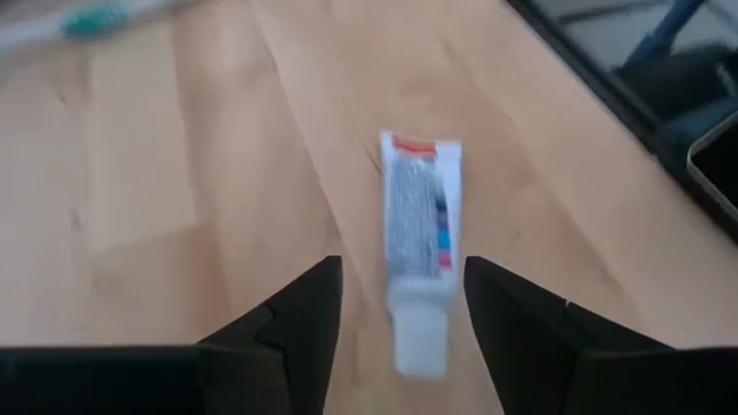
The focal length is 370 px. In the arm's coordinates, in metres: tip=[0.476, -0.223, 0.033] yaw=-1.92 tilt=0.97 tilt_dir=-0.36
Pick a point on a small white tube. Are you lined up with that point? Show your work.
Small white tube: pixel (418, 249)
Where the gripper would land if lowered vertically: (399, 309)
Gap right in the picture ≈ 0.007 m
Gap up in the picture ≈ 0.019 m
Picture right, in the arm's axes = (cos(yaw), sin(yaw)) = (cos(-1.92), sin(-1.92)) = (-0.342, -0.940)
Picture up, in the arm's axes = (-sin(yaw), cos(yaw)) = (0.940, -0.342)
Move = gap right × picture right + gap up × picture up = 0.007 × (-0.342, -0.940) + 0.019 × (0.940, -0.342) = (0.015, -0.013) m
Target = tip + move = (0.476, -0.223) + (0.015, -0.013) = (0.491, -0.236) m
Length of the move = √(0.015² + (-0.013)²) = 0.01985 m
Lined up (within 0.02 m)? 0.01985 < 0.02, so yes
